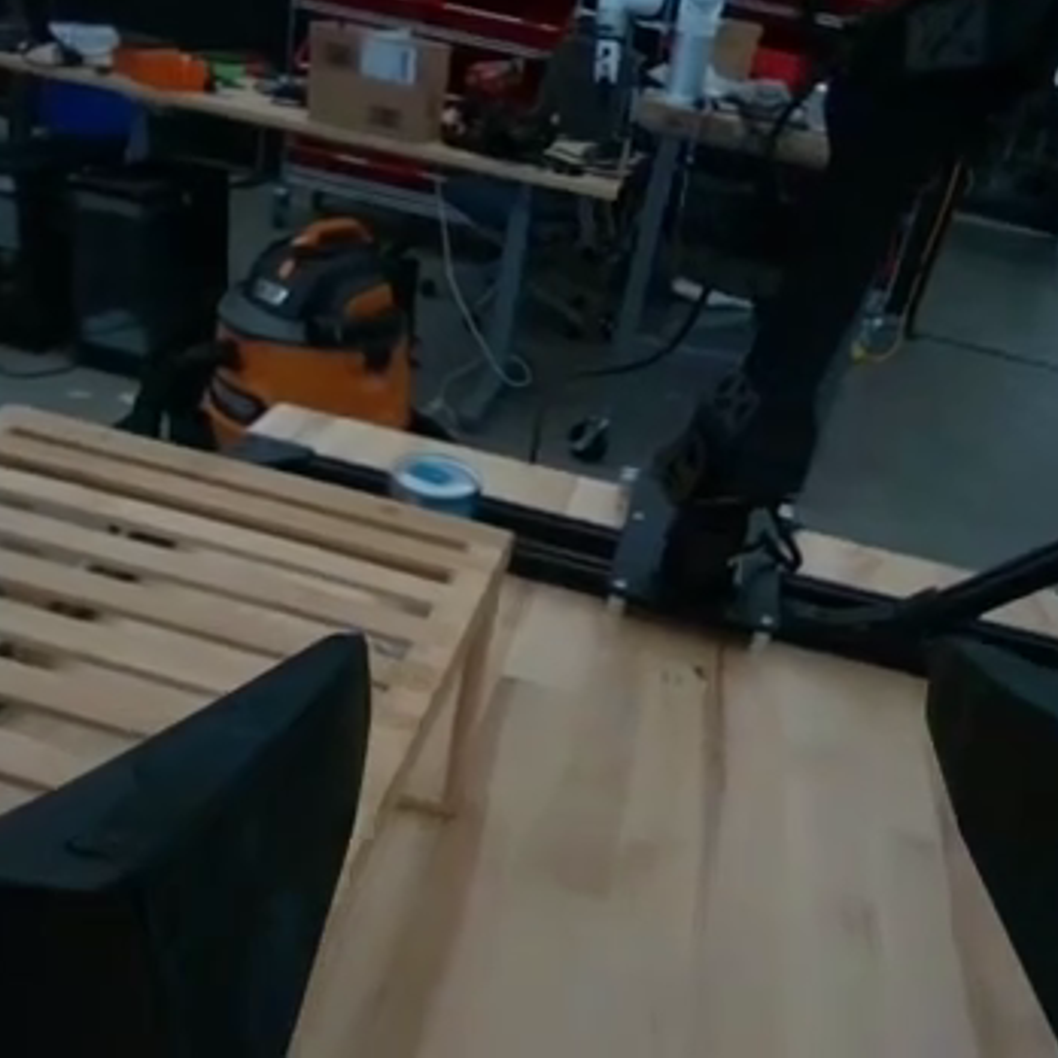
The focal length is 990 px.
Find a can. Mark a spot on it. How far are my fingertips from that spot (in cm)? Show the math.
Where the fingertips would meet: pixel (666, 692), depth ≈ 11.0 cm
Can: pixel (436, 481), depth ≈ 55.0 cm
Forward = object depth - fingertip depth = 55.0 - 11.0 = 44.0 cm
Right of the fingertips ≈ -8.8 cm
Down from the fingertips ≈ -4.0 cm
Total distance = sqrt(forward^2 + right^2 + down^2) = sqrt(44.0^2 + (-8.8)^2 + (-4.0)^2) = 45.0 cm
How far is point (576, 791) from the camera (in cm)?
54.8
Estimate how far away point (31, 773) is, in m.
0.273
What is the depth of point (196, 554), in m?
0.393
